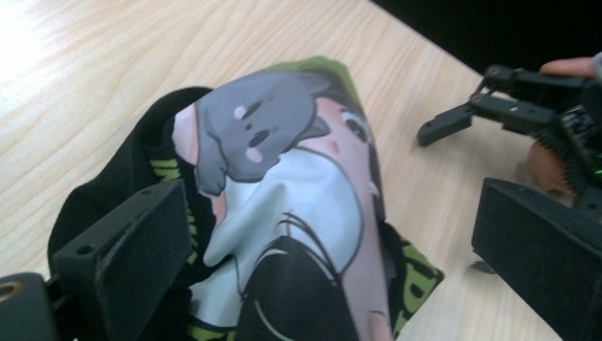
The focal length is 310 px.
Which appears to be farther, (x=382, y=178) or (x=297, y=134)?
(x=382, y=178)

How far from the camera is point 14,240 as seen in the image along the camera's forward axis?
0.465 ft

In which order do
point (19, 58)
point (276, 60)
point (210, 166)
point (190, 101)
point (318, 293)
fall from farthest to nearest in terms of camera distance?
1. point (276, 60)
2. point (19, 58)
3. point (190, 101)
4. point (210, 166)
5. point (318, 293)

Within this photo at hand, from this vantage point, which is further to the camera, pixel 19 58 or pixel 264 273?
pixel 19 58

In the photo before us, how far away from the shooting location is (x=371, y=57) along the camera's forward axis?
277 mm

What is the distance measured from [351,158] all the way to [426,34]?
284 mm

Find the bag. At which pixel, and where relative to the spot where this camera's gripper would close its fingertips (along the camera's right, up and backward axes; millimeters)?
[284, 213], offset (-15, -6, 15)

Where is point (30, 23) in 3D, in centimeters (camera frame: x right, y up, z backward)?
(-17.0, 9.3, -19.3)

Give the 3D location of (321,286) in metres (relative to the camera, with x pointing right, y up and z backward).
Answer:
(0.006, -0.034, -0.089)

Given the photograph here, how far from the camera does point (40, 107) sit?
0.172 meters

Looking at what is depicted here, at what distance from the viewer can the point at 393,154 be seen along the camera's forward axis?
0.234 meters

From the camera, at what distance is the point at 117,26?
0.211m

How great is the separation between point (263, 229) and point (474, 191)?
0.199 meters

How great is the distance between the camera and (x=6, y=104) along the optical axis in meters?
0.167

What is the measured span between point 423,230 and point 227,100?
6.04 inches

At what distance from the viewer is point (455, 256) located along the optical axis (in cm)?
20.8

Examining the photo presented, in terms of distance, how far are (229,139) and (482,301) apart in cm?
18.9

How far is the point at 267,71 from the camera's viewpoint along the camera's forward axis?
160 mm
